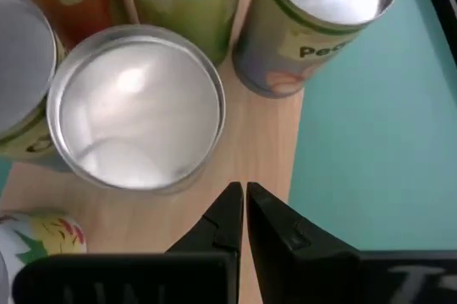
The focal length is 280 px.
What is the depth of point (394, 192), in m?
0.265
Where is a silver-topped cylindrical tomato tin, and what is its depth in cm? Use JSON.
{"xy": [8, 50], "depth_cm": 10.5}
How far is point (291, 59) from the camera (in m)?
0.161
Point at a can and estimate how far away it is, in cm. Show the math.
Pixel: (135, 105)
Opposite edges: (47, 105), (224, 110)
Span in pixels = sqrt((224 - 47)**2 + (110 - 105)**2) = 177 px
Real span ~ 6.7 cm
Depth = focal length * real span / span in pixels = 280 * 6.7 / 177 = 10.6 cm
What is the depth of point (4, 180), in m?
0.221
